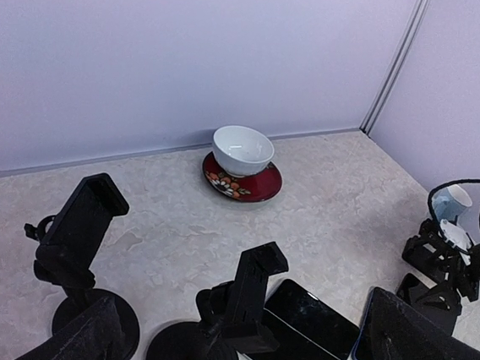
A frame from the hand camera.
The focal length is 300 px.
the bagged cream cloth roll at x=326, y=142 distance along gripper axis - Bagged cream cloth roll not found.
stands pixel - x=80, y=234
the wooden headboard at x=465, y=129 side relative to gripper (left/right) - Can't see any wooden headboard.
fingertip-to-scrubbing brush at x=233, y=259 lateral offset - Not in frame.
